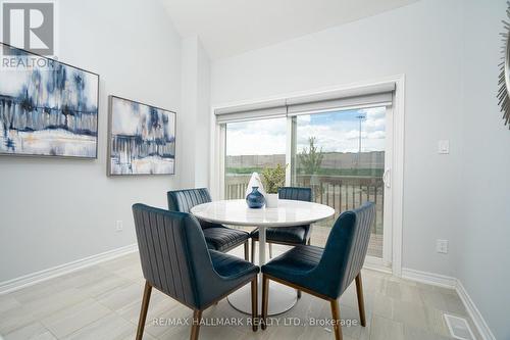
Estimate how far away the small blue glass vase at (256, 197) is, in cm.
180.3
